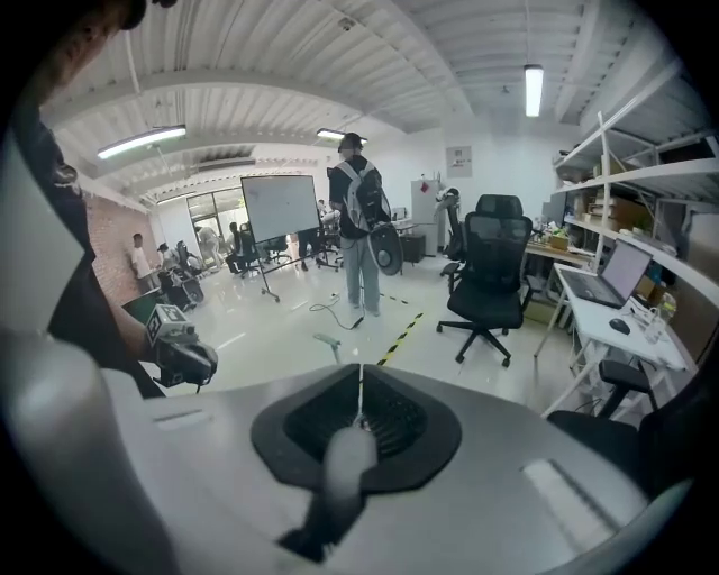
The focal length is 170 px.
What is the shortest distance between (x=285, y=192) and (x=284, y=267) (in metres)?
1.85

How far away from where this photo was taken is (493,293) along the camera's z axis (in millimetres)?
1096

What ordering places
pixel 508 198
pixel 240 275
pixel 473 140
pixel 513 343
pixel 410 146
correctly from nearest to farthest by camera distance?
pixel 508 198 < pixel 513 343 < pixel 473 140 < pixel 410 146 < pixel 240 275

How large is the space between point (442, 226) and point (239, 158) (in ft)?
16.35

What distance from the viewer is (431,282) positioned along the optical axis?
7.736 ft

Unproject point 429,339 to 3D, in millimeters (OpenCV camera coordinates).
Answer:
(585, 488, 1384)

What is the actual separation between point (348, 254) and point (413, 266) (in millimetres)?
1730

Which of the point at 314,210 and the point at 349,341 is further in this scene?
the point at 314,210

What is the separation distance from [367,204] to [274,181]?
1754 millimetres

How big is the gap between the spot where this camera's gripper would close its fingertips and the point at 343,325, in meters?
1.64

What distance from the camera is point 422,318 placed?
1662 mm

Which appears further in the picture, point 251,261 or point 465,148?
point 251,261

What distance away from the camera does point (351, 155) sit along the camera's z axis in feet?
4.02

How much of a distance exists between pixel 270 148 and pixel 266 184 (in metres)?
2.60

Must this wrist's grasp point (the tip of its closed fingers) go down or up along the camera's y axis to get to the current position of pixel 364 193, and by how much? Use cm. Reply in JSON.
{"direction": "up", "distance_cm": 76.4}

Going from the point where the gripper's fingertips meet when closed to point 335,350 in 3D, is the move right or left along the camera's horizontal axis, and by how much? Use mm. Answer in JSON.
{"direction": "left", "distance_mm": 92}

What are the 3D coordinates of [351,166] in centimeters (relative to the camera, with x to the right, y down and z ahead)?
(-9.4, -94.4, 120.4)

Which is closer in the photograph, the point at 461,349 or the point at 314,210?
the point at 461,349

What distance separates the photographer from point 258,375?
1153 mm

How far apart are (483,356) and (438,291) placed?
1110 mm

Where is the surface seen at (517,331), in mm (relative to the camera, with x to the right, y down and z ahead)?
(1462, 455, 1242)

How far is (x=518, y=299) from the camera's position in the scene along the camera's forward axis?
95.5 centimetres

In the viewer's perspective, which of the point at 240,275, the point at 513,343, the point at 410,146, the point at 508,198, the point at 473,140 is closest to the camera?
the point at 508,198

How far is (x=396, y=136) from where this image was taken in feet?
10.50

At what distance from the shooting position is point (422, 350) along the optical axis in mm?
1279

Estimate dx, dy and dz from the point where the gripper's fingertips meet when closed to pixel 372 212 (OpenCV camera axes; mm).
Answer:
(85, -628, 1199)

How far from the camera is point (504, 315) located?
2.818 feet
